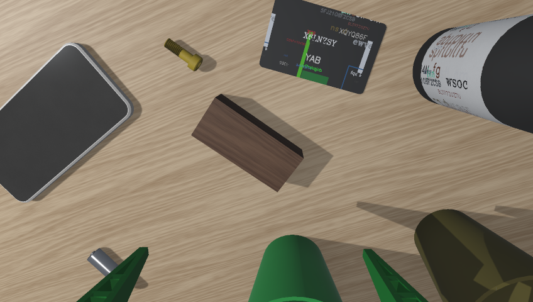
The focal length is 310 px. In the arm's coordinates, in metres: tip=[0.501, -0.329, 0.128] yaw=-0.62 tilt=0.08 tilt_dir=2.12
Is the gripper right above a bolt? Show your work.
Bolt: pixel (184, 55)
Where the gripper would land: (266, 181)
Offset right in the image ≈ -0.065 m
Offset up in the image ≈ 0.096 m
Image right, in the arm's axes = (cos(yaw), sin(yaw)) = (cos(-0.62), sin(-0.62)) = (0.814, -0.581)
Image up, in the arm's axes = (-sin(yaw), cos(yaw)) = (0.581, 0.814)
Move = offset right · image right + offset up · image up = -0.065 · (0.814, -0.581) + 0.096 · (0.581, 0.814) = (0.003, 0.116) m
Target = tip + move = (0.501, -0.329) + (0.003, 0.116) = (0.504, -0.213) m
Length of the move = √(0.003² + 0.116²) = 0.116 m
Lined up (within 0.02 m)? 0.116 ≥ 0.02, so no
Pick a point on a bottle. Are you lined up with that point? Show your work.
Bottle: pixel (481, 70)
Where the gripper would land: (266, 181)
Offset right in the image ≈ 0.111 m
Offset up in the image ≈ 0.091 m
Image right, in the arm's axes = (cos(yaw), sin(yaw)) = (cos(-0.62), sin(-0.62)) = (0.814, -0.581)
Image up, in the arm's axes = (-sin(yaw), cos(yaw)) = (0.581, 0.814)
Move = offset right · image right + offset up · image up = 0.111 · (0.814, -0.581) + 0.091 · (0.581, 0.814) = (0.143, 0.010) m
Target = tip + move = (0.501, -0.329) + (0.143, 0.010) = (0.644, -0.319) m
Length of the move = √(0.143² + 0.010²) = 0.143 m
Lined up (within 0.02 m)? 0.143 ≥ 0.02, so no
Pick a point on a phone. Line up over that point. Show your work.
Phone: pixel (57, 121)
Where the gripper would land: (266, 181)
Offset right in the image ≈ -0.177 m
Offset up in the image ≈ 0.041 m
Image right, in the arm's axes = (cos(yaw), sin(yaw)) = (cos(-0.62), sin(-0.62)) = (0.814, -0.581)
Image up, in the arm's axes = (-sin(yaw), cos(yaw)) = (0.581, 0.814)
Move = offset right · image right + offset up · image up = -0.177 · (0.814, -0.581) + 0.041 · (0.581, 0.814) = (-0.120, 0.136) m
Target = tip + move = (0.501, -0.329) + (-0.120, 0.136) = (0.381, -0.193) m
Length of the move = √((-0.120)² + 0.136²) = 0.181 m
Already lined up (within 0.02 m)? 0.181 ≥ 0.02, so no
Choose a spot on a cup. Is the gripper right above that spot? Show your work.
Cup: pixel (293, 273)
Where the gripper would land: (266, 181)
Offset right in the image ≈ 0.023 m
Offset up in the image ≈ -0.055 m
Image right, in the arm's axes = (cos(yaw), sin(yaw)) = (cos(-0.62), sin(-0.62)) = (0.814, -0.581)
Image up, in the arm's axes = (-sin(yaw), cos(yaw)) = (0.581, 0.814)
Move = offset right · image right + offset up · image up = 0.023 · (0.814, -0.581) + (-0.055) · (0.581, 0.814) = (-0.013, -0.058) m
Target = tip + move = (0.501, -0.329) + (-0.013, -0.058) = (0.488, -0.387) m
Length of the move = √((-0.013)² + (-0.058)²) = 0.059 m
Lined up (within 0.02 m)? 0.059 ≥ 0.02, so no
